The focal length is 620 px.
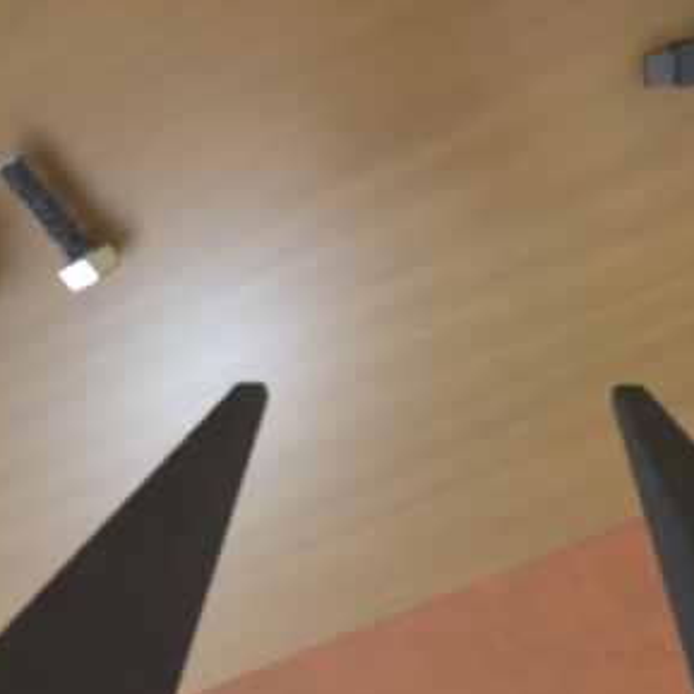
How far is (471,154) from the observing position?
148mm

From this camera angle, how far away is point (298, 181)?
0.516 feet

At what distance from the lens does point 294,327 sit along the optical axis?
0.595ft

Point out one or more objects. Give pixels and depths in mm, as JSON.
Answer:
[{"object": "bolt", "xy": [61, 226], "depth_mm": 163}]

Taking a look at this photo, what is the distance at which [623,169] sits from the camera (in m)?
0.14

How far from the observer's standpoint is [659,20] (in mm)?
124

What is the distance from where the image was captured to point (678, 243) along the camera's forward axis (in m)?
0.15

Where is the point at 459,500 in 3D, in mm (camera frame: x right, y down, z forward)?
(39, 49, 211)

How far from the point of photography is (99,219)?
6.67 inches

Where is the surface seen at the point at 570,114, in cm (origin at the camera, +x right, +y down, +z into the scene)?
(5.5, -5.7, 13.9)

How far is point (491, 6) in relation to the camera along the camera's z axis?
0.13 metres
